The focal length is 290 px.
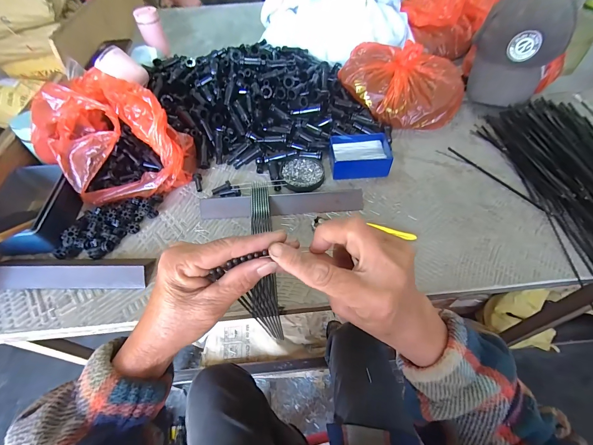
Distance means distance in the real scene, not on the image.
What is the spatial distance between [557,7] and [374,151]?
1.488ft

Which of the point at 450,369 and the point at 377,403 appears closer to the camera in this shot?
the point at 450,369

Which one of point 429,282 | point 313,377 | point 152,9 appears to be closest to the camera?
point 429,282

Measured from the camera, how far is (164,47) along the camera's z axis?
89.0 centimetres

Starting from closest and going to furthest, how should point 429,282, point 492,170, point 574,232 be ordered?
point 429,282
point 574,232
point 492,170

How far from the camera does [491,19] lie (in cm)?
63.6

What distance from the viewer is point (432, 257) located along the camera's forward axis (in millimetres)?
447

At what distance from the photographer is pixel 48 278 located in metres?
0.430

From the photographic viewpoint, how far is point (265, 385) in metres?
1.037

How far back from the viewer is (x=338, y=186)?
1.812ft

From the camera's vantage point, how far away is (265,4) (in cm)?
78.9

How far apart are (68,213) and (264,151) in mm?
370

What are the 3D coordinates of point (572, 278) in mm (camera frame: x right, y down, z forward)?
(406, 82, 420)

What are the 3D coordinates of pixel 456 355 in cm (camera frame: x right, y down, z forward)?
(12.9, 10.7, 23.0)

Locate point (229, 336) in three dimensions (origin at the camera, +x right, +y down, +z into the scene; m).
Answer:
(-0.244, 0.416, 1.045)

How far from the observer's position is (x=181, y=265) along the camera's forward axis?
0.623ft

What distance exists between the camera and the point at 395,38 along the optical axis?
0.741 metres

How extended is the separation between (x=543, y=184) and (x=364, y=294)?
21.59 inches

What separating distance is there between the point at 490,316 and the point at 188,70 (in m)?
1.202

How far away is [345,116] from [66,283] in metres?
0.595

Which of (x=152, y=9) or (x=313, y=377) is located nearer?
(x=152, y=9)

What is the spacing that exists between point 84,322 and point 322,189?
0.426m

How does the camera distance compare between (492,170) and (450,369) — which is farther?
(492,170)
